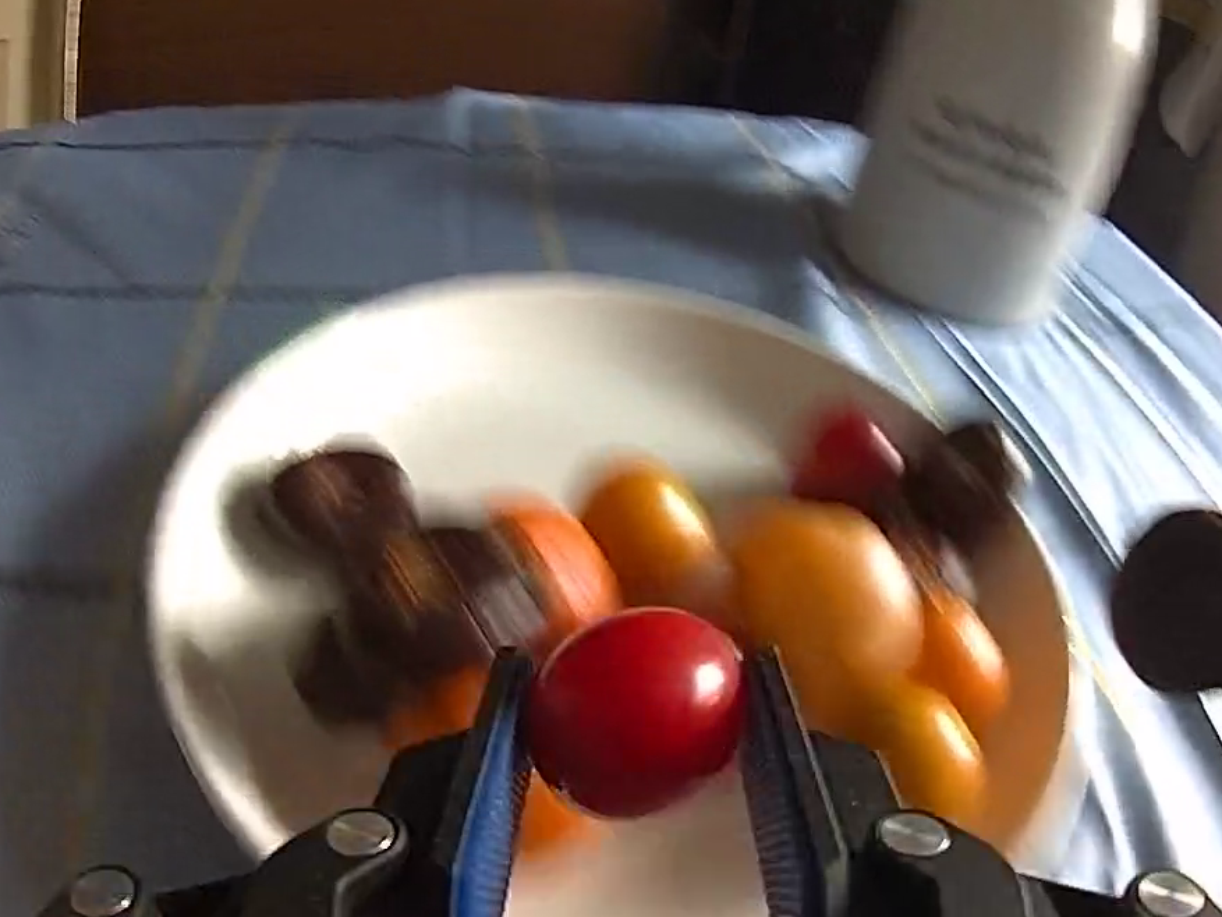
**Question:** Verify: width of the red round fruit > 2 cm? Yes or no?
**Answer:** Yes

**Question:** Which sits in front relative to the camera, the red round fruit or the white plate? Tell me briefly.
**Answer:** the red round fruit

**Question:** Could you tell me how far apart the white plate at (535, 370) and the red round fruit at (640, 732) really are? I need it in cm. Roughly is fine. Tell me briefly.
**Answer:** Estimated: 21 cm.

